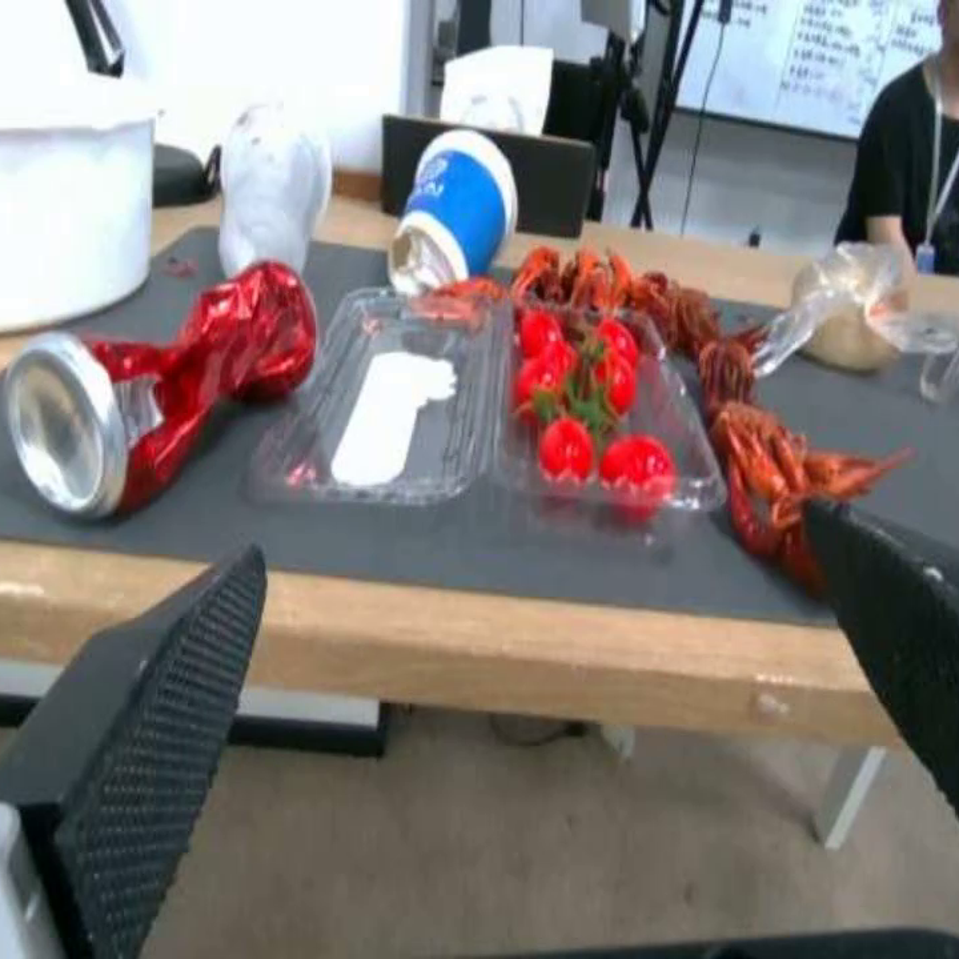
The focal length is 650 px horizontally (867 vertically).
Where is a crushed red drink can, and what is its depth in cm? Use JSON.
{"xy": [104, 414], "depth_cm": 24.1}
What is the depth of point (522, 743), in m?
1.228
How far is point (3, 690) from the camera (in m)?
1.119
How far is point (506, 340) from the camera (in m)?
0.378
